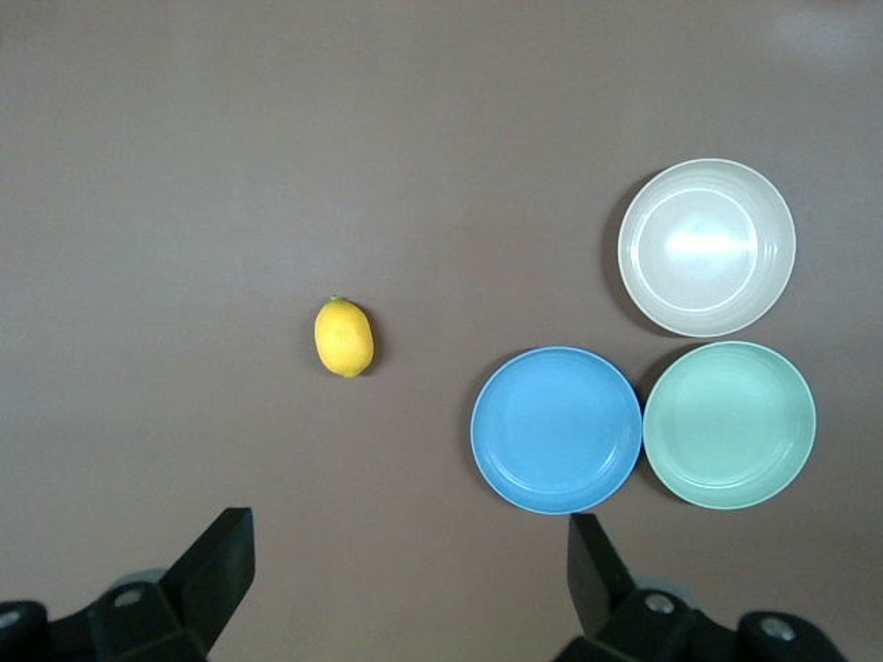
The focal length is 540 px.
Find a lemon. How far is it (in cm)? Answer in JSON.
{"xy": [345, 341], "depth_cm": 56.5}
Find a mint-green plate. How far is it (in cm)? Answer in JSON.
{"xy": [731, 410], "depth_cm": 62.2}
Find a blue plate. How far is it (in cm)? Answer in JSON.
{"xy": [556, 414], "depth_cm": 63.1}
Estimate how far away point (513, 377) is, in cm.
62.6
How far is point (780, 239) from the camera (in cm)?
59.5
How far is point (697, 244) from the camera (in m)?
0.609
